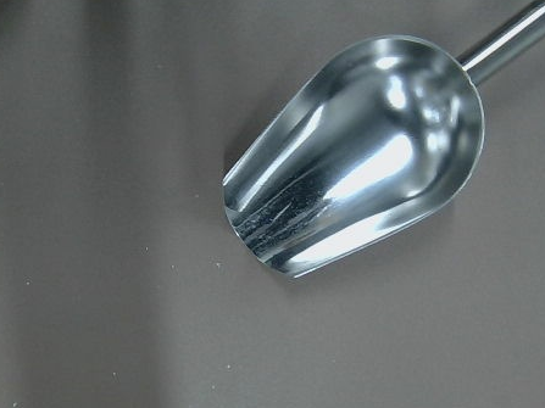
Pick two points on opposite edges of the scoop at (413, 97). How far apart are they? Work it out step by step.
Physical span ≈ 8.6 cm
Endpoints: (359, 43), (476, 160)
Span in the image = √((476 − 359)² + (160 − 43)²) = 165 px
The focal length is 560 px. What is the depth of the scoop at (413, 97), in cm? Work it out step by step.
Distance = focal length × physical span / span in the image = 560 × 8.6 / 165 = 29.2 cm
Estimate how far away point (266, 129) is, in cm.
30.9
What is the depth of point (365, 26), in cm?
32.6
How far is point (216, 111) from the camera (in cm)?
32.9
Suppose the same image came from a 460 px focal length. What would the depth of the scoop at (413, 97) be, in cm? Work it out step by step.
Distance = focal length × physical span / span in the image = 460 × 8.6 / 165 = 24.0 cm
